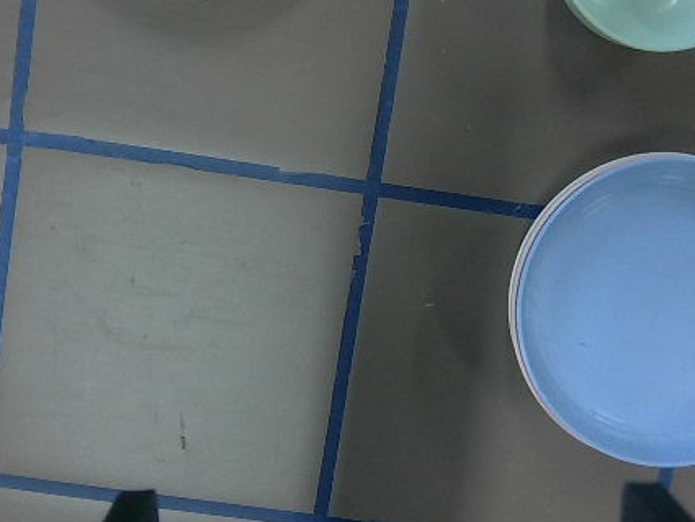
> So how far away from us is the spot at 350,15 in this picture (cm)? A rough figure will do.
50 cm
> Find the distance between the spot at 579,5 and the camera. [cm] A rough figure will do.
46 cm
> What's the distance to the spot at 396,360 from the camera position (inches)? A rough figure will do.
21 in
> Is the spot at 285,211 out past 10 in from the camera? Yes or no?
yes
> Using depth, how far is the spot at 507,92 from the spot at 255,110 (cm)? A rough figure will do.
17 cm
